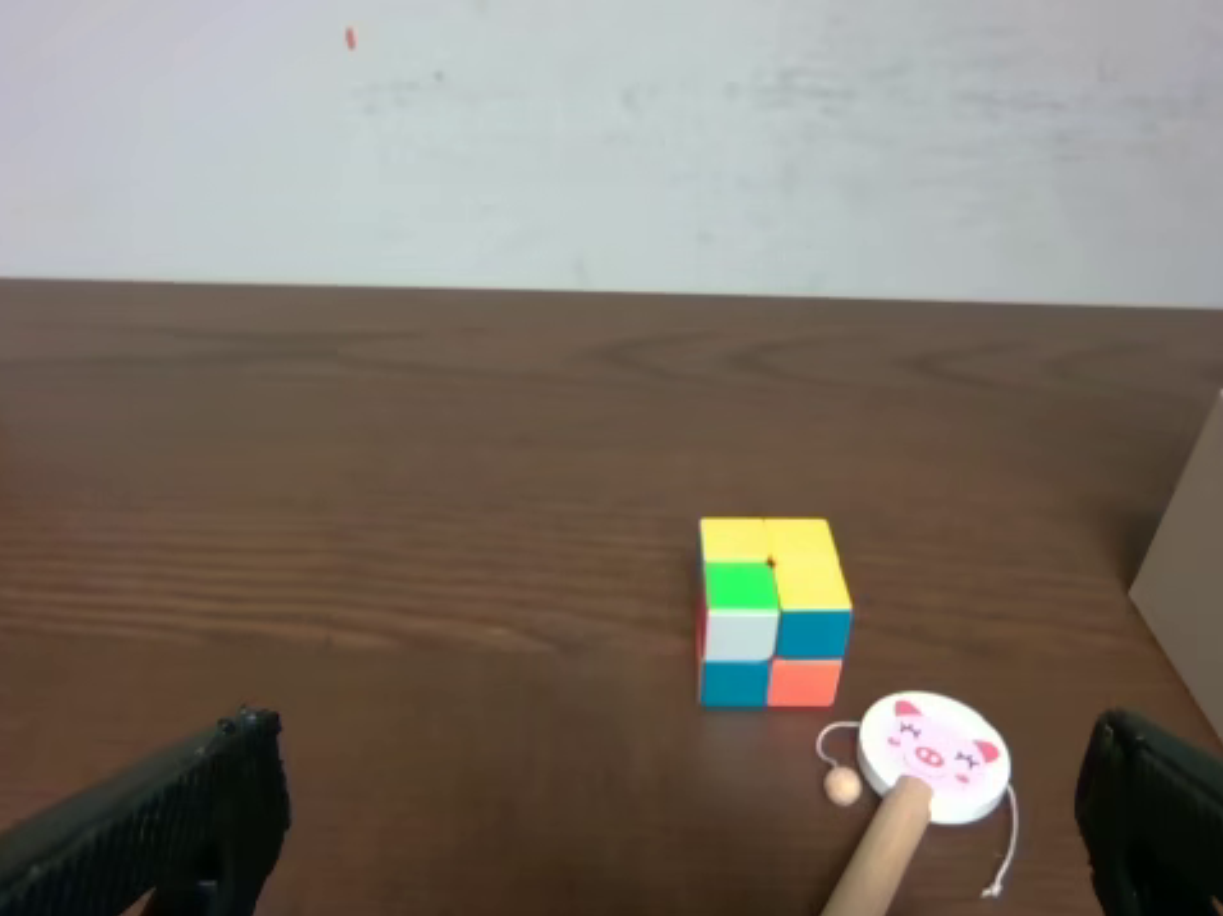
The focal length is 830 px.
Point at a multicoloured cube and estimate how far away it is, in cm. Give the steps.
Location: (776, 612)
Edge pixels: (775, 520), (775, 704)
Size in the image = 704 - 520 = 184 px
Real size ≈ 6.7 cm
Distance from the camera = focal length · real size / size in the image = 830 · 6.7 / 184 = 30.2 cm
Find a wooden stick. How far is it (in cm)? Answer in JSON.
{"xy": [873, 873], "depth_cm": 24.2}
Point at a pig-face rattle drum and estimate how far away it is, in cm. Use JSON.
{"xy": [935, 758], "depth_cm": 27.7}
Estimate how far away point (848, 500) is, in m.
0.41
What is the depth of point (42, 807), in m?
0.27
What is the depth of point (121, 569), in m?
0.36
